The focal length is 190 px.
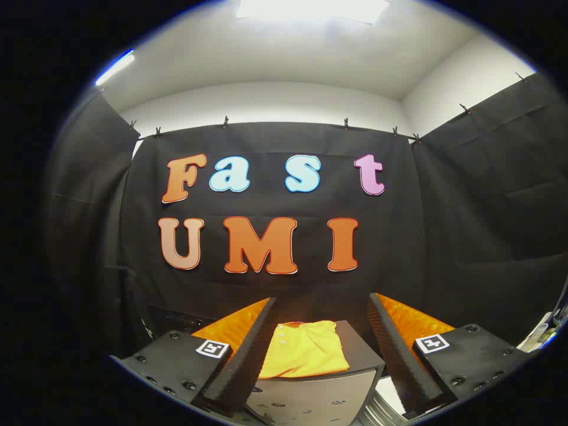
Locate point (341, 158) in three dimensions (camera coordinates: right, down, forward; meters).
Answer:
(0.335, -0.386, 1.081)

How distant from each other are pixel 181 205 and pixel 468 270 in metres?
1.66

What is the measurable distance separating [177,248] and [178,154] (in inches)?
27.21

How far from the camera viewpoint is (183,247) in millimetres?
961

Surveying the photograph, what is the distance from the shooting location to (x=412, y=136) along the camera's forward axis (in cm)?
112.7

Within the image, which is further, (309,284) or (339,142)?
(339,142)

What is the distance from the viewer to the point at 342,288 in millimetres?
898

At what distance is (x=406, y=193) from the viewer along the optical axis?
1.01 meters

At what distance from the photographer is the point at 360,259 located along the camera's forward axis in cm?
93.2

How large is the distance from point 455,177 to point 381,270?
787 mm

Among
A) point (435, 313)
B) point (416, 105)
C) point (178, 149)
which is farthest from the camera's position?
point (416, 105)

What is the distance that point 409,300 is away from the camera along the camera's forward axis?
85.4 centimetres

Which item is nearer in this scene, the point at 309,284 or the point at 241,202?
the point at 309,284

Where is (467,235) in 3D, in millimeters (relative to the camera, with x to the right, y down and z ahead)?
(952, 138, 643)

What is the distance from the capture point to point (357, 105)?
67.60 inches

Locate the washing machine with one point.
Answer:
(317,396)

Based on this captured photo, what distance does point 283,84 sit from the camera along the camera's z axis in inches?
70.20

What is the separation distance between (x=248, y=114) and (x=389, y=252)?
6.017ft
